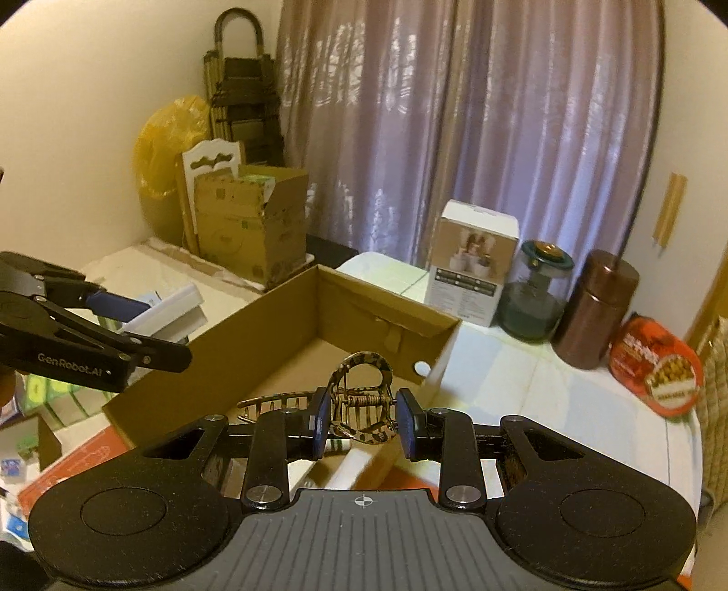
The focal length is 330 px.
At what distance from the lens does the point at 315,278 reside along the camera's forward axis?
1.537ft

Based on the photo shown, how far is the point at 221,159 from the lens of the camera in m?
1.31

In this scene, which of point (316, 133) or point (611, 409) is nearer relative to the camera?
point (611, 409)

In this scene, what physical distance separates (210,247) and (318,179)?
75.2 centimetres

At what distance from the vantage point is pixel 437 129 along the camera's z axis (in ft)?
4.21

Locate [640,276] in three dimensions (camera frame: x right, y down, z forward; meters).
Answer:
(0.897, -0.119, 0.822)

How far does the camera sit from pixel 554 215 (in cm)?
119.3

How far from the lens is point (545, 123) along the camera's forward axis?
104.0 centimetres

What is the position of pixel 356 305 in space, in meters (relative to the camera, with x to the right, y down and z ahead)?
(-0.007, -0.011, 0.455)

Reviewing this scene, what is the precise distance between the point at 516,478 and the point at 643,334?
59.7 cm

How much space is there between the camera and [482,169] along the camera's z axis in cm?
127.7

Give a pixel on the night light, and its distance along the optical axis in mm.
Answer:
(173, 309), 197 mm

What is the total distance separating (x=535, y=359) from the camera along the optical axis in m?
0.53

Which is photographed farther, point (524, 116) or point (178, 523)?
point (524, 116)

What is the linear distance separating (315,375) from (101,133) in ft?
4.71

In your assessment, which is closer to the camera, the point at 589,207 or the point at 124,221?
the point at 589,207

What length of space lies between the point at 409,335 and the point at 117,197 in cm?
150.7

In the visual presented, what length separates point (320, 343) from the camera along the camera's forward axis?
0.52m
